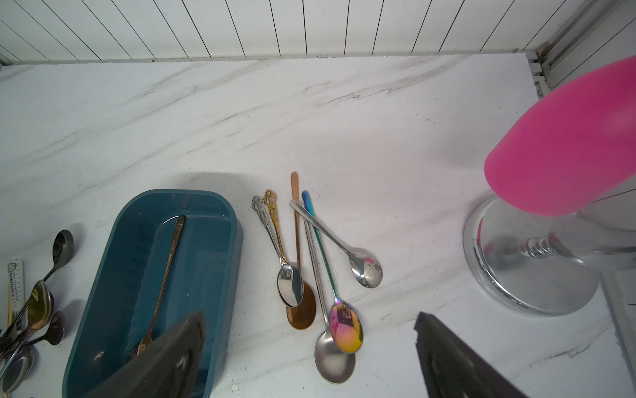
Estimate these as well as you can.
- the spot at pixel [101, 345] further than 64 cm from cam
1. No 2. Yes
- 1
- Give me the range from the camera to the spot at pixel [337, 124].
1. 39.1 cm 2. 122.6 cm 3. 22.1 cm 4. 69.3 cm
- 1
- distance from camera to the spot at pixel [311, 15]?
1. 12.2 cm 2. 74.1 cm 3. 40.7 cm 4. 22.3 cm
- 3
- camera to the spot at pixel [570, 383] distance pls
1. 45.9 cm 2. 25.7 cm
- 2
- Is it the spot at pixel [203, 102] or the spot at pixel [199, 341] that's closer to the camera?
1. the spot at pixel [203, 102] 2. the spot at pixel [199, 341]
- 2
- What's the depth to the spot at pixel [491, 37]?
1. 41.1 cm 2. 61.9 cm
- 1
